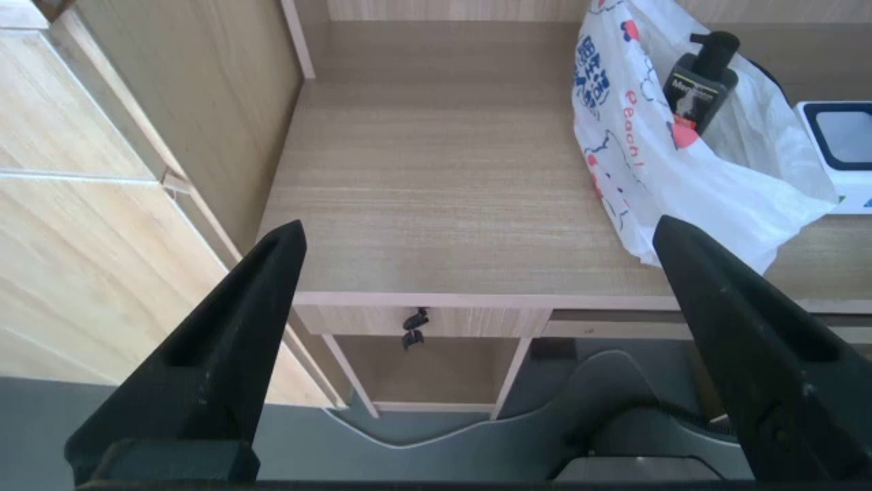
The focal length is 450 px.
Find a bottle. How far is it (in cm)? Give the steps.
Position in the image: (701, 82)
Endpoints: (677, 63), (729, 93)
Size in pixels = sqrt((729 - 677)**2 + (93 - 63)**2) = 60 px
True size ~ 5.9 cm
Depth = focal length * true size / size in pixels = 450 * 5.9 / 60 = 44.2 cm
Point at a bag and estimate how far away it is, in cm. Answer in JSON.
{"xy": [740, 183], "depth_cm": 35.1}
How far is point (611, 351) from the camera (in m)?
1.11
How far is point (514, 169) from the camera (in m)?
0.52
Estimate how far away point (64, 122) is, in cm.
31.7
